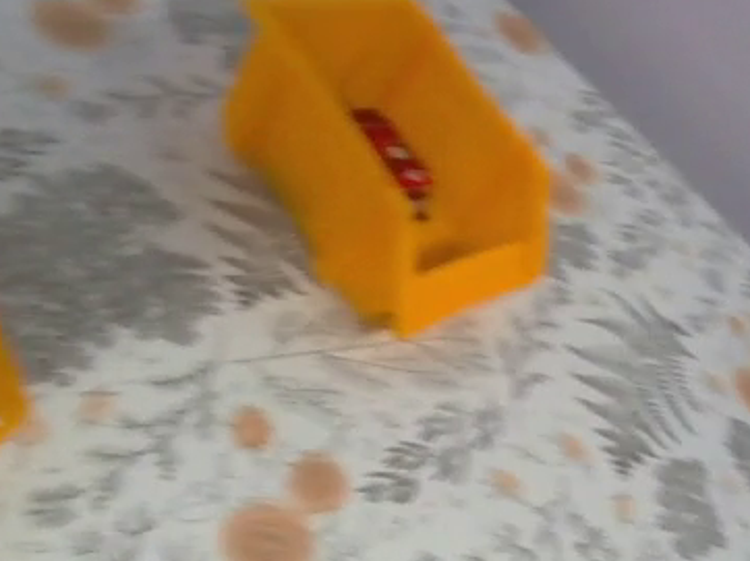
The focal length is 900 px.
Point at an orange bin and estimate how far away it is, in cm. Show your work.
Location: (349, 50)
Endpoints: (288, 206), (476, 80)
Span in the image = √((476 − 288)² + (206 − 80)²) = 226 px
Real span ≈ 13.0 cm
Distance from the camera = focal length × real span / span in the image = 900 × 13.0 / 226 = 51.8 cm
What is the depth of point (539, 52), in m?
0.72
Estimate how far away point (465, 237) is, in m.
0.54
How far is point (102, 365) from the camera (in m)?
0.38
